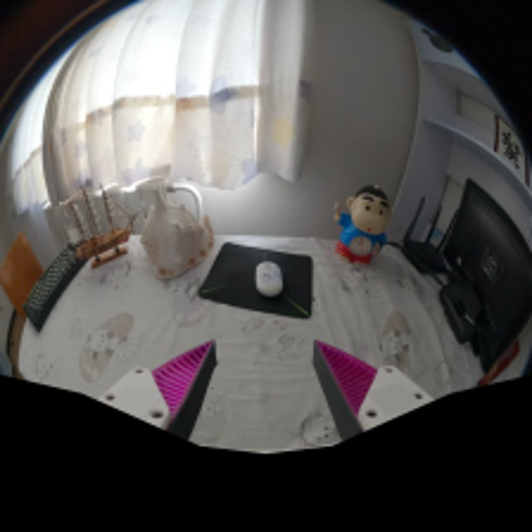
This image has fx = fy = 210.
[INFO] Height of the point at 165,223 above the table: 12 cm.
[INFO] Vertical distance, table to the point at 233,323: 0 cm.
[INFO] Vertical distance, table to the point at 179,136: 27 cm.
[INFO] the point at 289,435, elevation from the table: 0 cm.
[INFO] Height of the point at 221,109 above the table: 36 cm.
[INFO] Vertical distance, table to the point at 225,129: 29 cm.
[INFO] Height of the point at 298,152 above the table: 23 cm.
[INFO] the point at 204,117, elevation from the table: 33 cm.
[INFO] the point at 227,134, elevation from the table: 28 cm.
